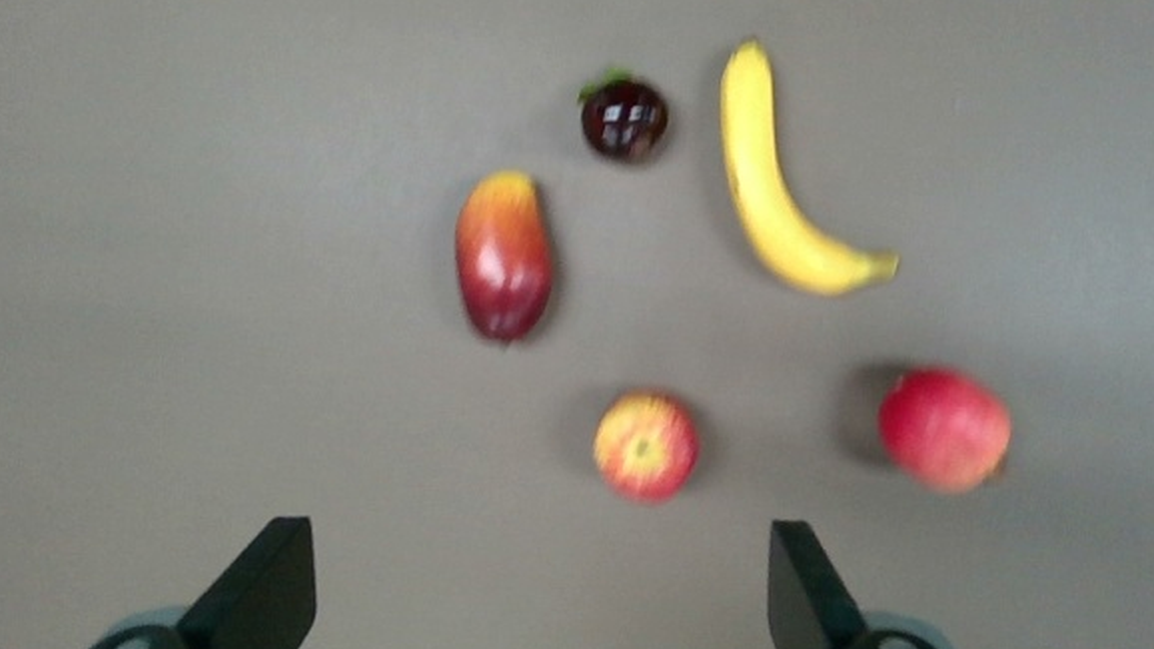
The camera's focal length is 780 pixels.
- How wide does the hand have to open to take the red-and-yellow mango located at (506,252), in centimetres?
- 6.8 centimetres
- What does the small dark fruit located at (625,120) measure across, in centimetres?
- 5.8 centimetres
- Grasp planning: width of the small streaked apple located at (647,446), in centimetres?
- 6.9 centimetres
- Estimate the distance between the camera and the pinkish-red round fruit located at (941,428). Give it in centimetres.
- 48.3 centimetres
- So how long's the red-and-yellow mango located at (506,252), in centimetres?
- 11.6 centimetres
